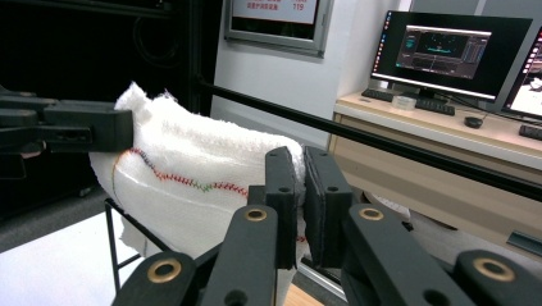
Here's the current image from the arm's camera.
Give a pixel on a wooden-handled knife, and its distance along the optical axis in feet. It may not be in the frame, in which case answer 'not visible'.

not visible

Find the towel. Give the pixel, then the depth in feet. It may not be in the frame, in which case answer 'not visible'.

(186, 172), 0.5 ft

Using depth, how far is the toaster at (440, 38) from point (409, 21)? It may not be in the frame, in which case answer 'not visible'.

not visible

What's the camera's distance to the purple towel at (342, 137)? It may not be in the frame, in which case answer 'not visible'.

not visible

